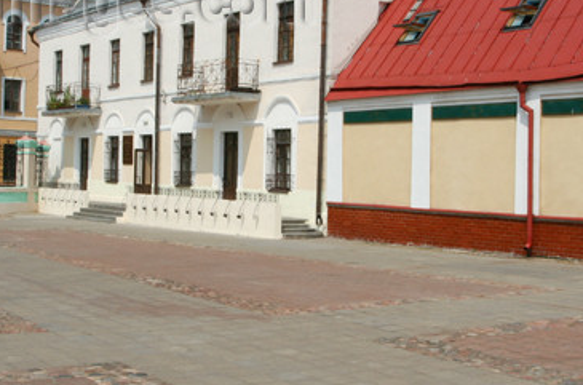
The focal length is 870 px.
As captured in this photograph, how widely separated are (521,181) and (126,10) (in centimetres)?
1803

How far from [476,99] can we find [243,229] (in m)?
7.12

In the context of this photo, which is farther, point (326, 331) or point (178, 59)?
point (178, 59)

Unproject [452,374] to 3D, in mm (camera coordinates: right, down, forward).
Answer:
(1293, 1463, 6982)

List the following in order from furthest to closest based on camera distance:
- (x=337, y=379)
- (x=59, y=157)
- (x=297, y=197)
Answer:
(x=59, y=157)
(x=297, y=197)
(x=337, y=379)

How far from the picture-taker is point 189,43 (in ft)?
93.1

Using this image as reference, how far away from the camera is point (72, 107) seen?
3318 cm

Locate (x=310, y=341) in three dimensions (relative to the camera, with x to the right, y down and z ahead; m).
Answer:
(0.18, 1.42, 8.30)

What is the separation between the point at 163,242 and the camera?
2031cm

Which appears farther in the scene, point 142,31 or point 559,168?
point 142,31

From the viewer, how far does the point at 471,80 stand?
741 inches

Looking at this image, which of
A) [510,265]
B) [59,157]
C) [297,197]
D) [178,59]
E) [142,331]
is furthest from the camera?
[59,157]

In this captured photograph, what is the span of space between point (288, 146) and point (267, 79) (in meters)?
2.08

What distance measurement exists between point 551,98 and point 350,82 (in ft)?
19.6

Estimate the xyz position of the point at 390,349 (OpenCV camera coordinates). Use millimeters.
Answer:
(907, 1437, 7966)

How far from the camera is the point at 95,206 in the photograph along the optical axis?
29.6 metres

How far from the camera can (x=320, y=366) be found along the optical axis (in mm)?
7191

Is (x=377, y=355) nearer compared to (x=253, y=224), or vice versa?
(x=377, y=355)

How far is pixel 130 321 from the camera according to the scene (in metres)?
9.12

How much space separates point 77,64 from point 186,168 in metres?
9.15

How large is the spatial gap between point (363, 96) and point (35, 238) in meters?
8.63

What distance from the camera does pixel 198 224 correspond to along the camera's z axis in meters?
24.4

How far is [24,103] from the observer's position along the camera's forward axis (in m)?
44.6
